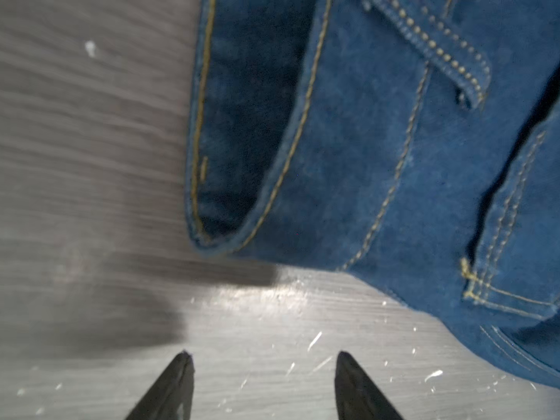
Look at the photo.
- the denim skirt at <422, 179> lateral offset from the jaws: 0.064 m to the right
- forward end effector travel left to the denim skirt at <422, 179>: 0.035 m
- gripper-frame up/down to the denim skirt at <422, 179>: 0.056 m up
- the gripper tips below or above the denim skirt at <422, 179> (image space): below
